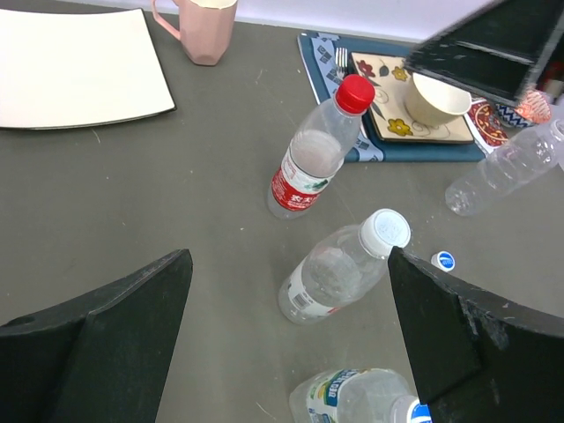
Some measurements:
If you crop this photo a little at a time from the bottom edge, which of the white-capped bottle at pixel (345, 264) or the red cap at pixel (355, 94) gets cut off first?
the white-capped bottle
Sweeping upward from the bottom border of the picture, would the white-capped bottle at pixel (345, 264) be reached before the red-capped bottle at pixel (328, 134)?
yes
